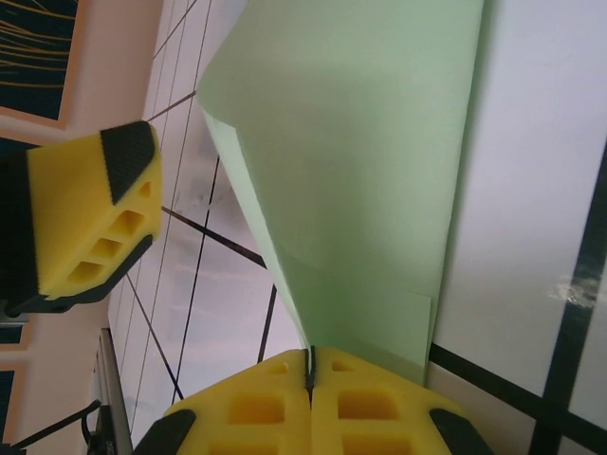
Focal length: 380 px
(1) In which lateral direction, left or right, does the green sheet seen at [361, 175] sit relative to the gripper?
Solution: Right.
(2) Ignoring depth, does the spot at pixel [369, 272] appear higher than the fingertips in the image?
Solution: Yes.
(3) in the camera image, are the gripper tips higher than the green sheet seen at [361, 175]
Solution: No.
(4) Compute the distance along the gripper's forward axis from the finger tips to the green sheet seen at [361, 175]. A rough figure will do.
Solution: 0.04 m.
